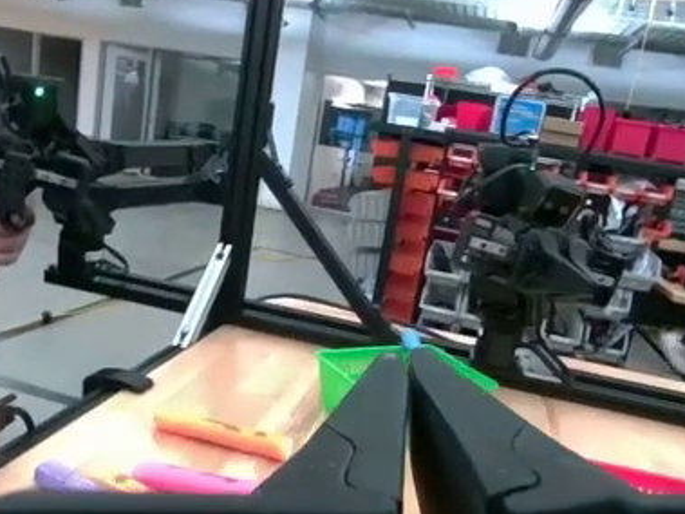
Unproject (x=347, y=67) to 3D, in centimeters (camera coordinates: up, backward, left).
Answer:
(142.4, -446.6, -4.1)

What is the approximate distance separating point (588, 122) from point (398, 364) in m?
2.142

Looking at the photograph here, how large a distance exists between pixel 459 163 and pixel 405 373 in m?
2.291

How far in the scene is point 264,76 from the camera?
0.715 m

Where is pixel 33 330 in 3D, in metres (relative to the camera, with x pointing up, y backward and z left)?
(-0.320, -2.543, 1.348)

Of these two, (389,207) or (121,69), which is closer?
(389,207)

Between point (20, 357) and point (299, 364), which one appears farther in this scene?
point (20, 357)

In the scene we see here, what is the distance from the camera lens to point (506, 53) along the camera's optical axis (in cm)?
423.1

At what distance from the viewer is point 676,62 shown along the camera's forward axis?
3881mm

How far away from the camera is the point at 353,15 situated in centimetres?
441.3

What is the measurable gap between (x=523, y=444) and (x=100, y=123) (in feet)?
15.984

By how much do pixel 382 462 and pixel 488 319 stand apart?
2.241 feet

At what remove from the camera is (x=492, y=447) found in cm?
6.7

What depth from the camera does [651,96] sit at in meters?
3.923

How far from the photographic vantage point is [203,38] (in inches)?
169.75

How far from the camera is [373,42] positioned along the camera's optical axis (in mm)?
4414

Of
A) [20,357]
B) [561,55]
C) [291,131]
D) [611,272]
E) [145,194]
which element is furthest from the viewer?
[291,131]

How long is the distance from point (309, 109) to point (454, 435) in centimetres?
461.9

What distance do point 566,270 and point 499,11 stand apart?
4014 millimetres

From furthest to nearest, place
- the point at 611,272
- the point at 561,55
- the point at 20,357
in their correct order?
the point at 561,55 → the point at 20,357 → the point at 611,272

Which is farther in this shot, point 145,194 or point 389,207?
point 389,207

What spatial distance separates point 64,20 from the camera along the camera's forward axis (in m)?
4.347

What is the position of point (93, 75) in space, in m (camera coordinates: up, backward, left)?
(1.359, -4.408, 1.868)
